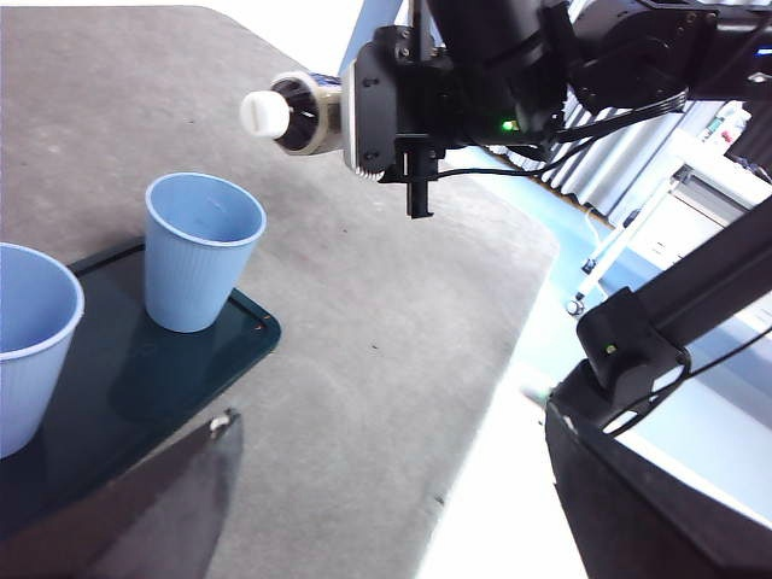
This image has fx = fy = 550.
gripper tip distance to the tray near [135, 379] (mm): 337
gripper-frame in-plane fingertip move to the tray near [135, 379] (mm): left: 189, then down: 130
